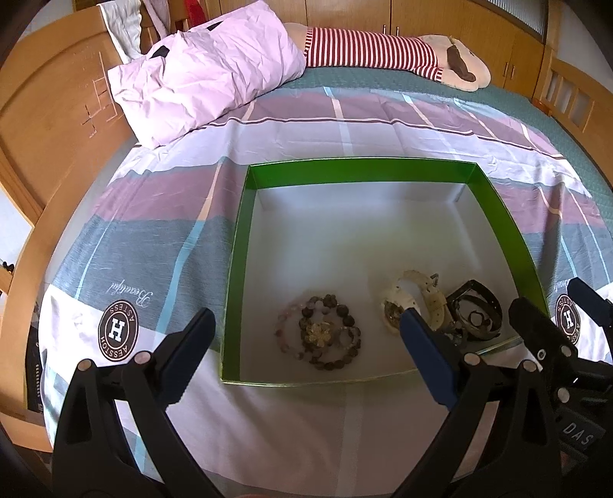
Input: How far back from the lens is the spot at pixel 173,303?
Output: The depth is 22.7 cm.
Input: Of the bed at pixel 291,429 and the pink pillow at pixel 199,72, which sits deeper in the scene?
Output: The pink pillow is the farther one.
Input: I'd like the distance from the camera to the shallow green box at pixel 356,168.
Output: It's roughly 24.0 cm from the lens.
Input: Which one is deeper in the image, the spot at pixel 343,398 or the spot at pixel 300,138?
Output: The spot at pixel 300,138.
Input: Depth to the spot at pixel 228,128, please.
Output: Estimated at 42.3 cm.
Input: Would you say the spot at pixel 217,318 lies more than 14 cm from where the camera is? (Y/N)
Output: Y.
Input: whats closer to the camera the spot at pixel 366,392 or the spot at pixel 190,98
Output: the spot at pixel 366,392
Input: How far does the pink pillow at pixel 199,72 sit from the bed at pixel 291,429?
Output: Roughly 63.6 cm.
